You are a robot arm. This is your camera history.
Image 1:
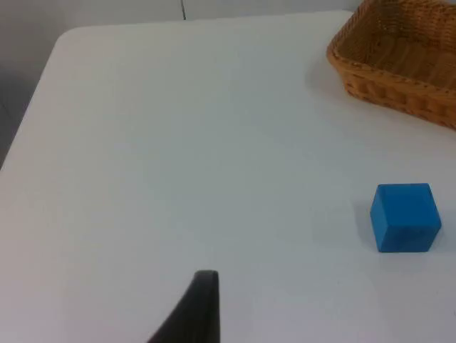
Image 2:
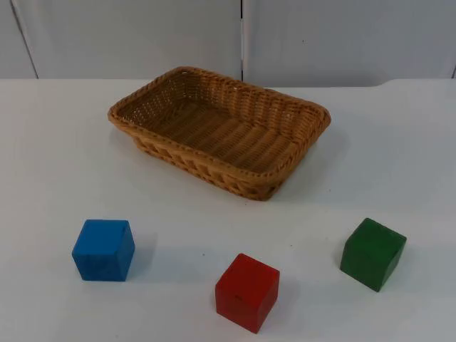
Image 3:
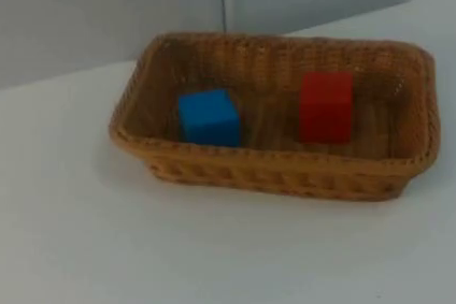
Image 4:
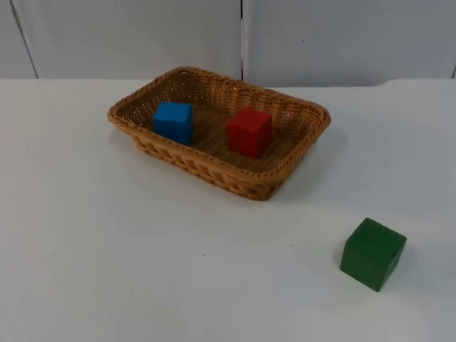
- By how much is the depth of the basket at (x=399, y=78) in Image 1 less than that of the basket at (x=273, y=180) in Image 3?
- 8.5 centimetres
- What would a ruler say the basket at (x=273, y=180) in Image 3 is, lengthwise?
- 29.4 centimetres
